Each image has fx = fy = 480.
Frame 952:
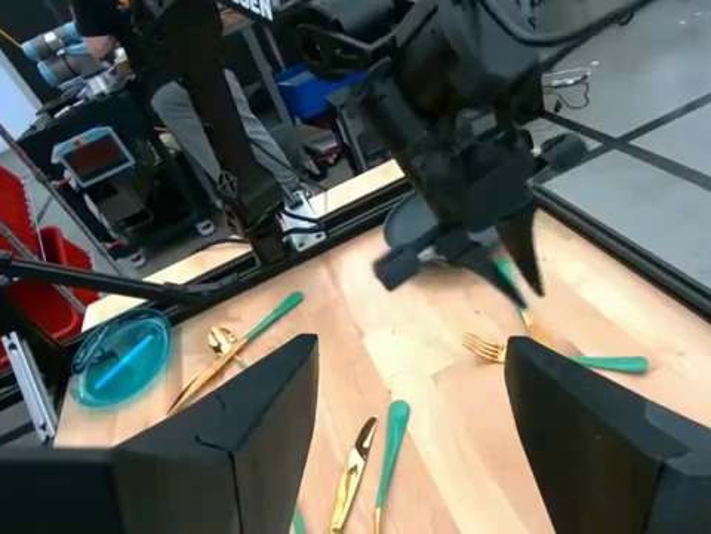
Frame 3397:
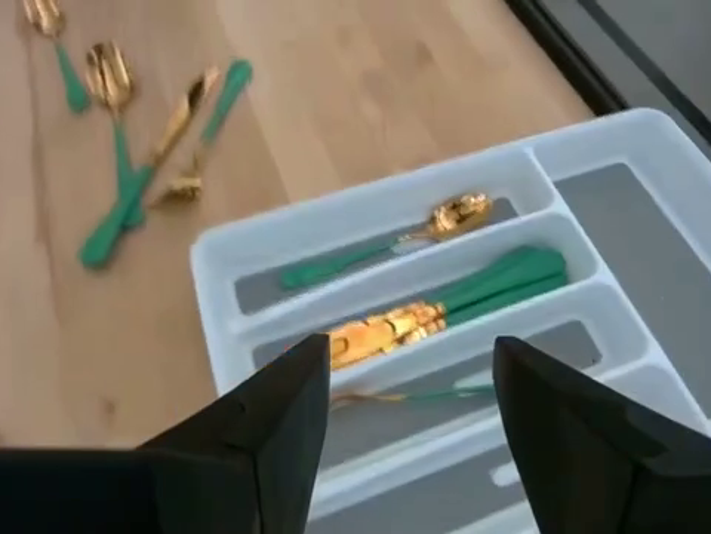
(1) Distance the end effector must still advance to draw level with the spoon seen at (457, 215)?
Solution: Approximately 0.265 m
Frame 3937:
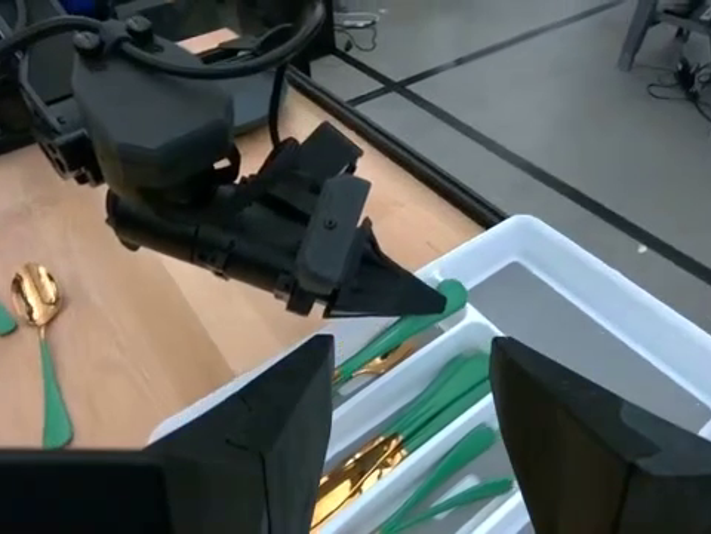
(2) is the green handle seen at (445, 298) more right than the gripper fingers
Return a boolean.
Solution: True
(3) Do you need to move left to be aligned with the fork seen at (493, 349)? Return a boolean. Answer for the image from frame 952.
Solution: False
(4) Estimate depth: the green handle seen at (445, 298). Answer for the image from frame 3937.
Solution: Approximately 0.316 m
